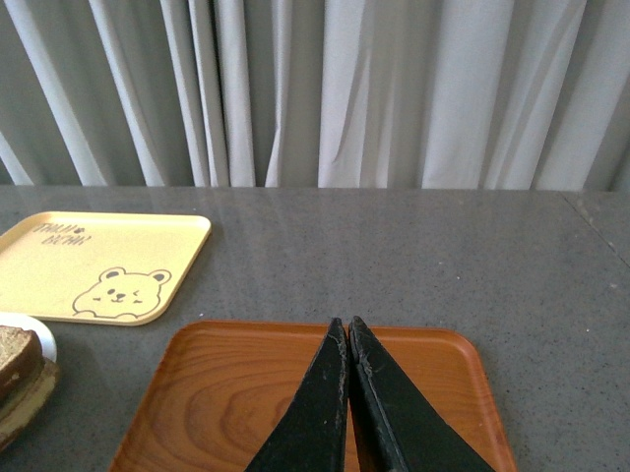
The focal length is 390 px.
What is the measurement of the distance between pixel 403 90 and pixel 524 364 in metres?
0.423

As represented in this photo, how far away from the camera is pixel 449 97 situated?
58.6 cm

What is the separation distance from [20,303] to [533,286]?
0.618m

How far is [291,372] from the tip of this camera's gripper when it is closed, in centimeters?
29.3

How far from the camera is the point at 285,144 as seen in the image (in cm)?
66.4

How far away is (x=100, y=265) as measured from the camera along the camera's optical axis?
0.523 m

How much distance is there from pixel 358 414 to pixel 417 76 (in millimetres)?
606

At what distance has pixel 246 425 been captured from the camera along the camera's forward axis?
0.329 meters

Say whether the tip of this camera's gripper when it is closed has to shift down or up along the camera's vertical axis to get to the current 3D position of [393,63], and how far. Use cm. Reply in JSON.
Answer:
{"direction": "up", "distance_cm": 28.3}

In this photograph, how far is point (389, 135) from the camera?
0.632 m

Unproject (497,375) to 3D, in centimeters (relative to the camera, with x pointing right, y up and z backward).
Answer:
(17.2, -12.7, -36.7)

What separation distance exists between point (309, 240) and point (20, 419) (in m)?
0.373

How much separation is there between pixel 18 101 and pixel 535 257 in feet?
2.849

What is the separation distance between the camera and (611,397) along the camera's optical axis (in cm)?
34.5

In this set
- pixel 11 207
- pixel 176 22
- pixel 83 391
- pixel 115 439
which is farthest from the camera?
pixel 11 207

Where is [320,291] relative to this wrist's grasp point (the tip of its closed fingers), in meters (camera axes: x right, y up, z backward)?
(-0.002, -0.039, -0.372)

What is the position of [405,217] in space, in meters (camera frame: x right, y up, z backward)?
(0.140, 0.036, -0.613)

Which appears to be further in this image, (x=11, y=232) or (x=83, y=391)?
(x=11, y=232)

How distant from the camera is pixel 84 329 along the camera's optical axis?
16.85 inches

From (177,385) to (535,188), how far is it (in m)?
0.645

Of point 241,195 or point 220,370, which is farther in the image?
point 241,195

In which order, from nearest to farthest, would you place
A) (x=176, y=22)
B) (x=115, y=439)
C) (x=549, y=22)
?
(x=115, y=439)
(x=549, y=22)
(x=176, y=22)

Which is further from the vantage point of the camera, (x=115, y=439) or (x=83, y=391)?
(x=83, y=391)

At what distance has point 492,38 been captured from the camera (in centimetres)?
52.2

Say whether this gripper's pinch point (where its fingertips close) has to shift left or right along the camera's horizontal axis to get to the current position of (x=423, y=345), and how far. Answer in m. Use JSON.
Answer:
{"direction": "right", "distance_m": 0.102}

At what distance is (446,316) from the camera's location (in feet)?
1.423

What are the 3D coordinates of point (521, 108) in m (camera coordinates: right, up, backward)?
(0.308, 0.197, -0.581)
